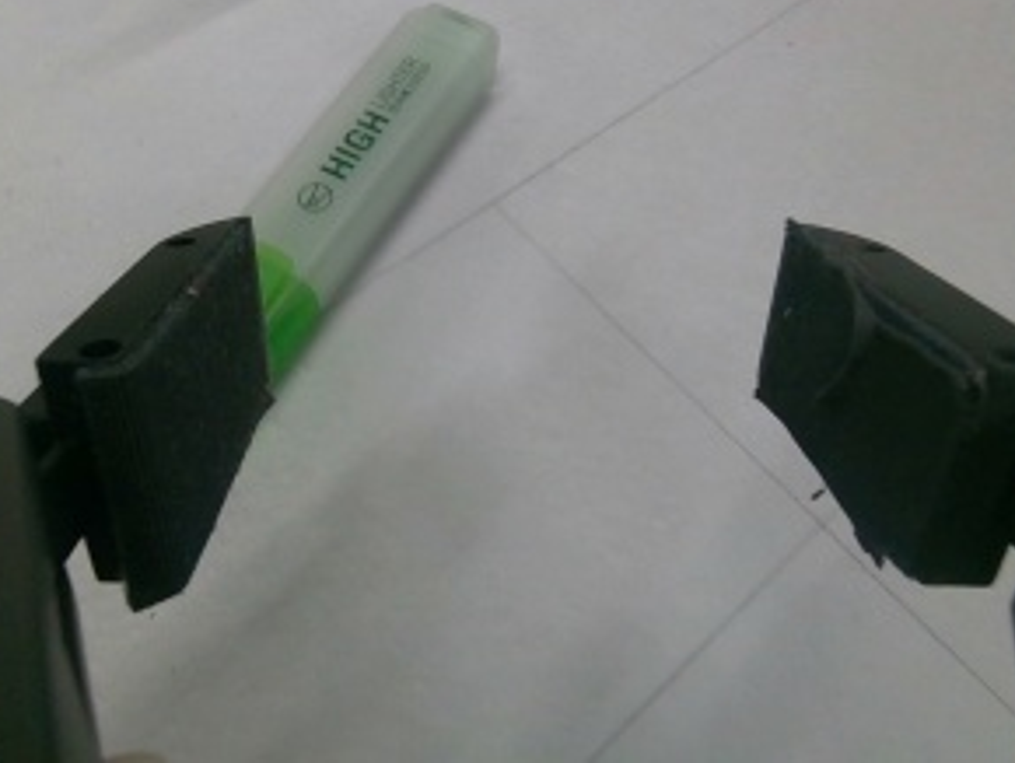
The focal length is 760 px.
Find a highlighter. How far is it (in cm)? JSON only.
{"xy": [379, 152], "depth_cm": 15.7}
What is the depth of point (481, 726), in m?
0.121
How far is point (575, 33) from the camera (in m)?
0.194
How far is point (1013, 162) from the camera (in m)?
0.177
